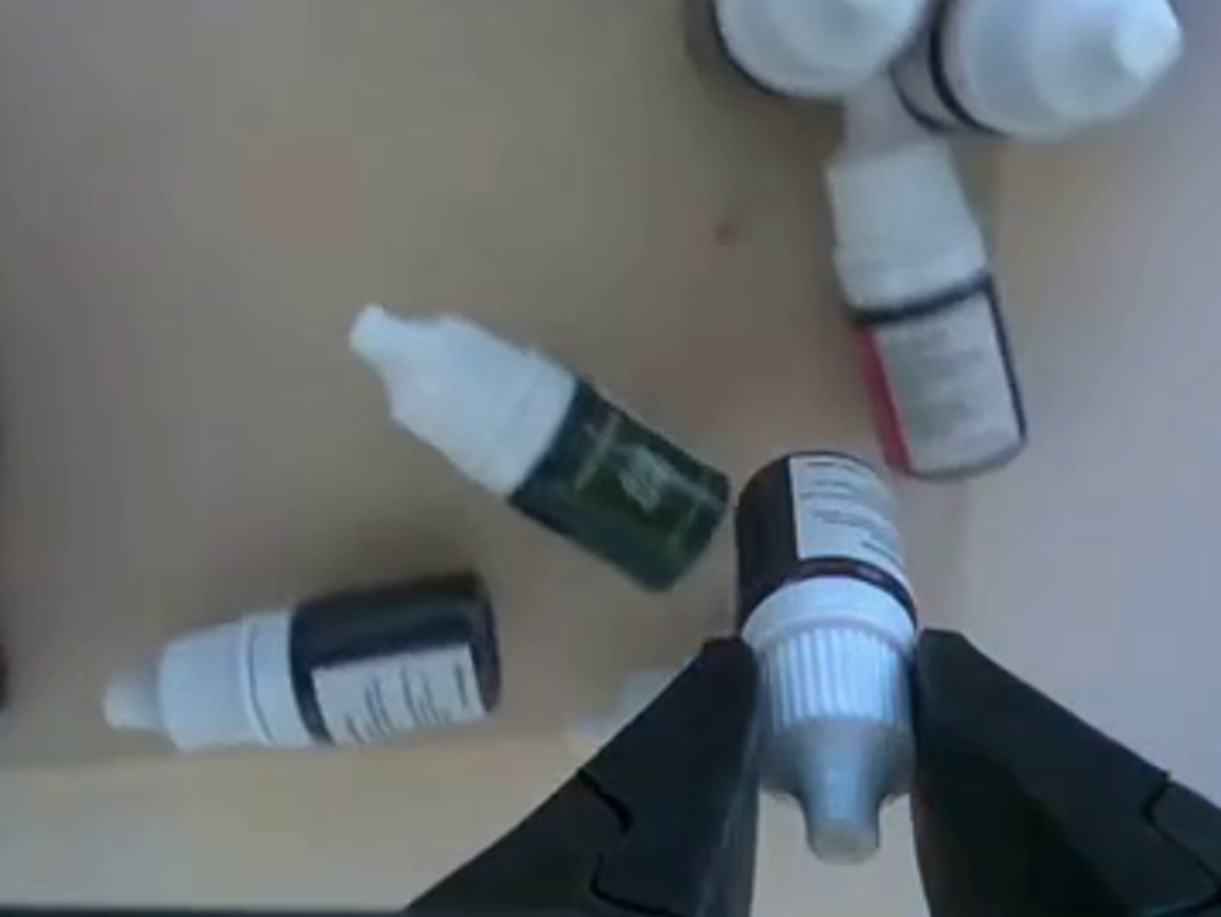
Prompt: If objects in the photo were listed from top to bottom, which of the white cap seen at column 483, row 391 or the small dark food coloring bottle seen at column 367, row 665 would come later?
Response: the small dark food coloring bottle

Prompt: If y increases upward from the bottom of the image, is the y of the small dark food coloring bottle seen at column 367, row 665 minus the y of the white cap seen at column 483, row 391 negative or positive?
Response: negative

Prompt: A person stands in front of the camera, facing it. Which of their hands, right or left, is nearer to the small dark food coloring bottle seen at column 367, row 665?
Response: right

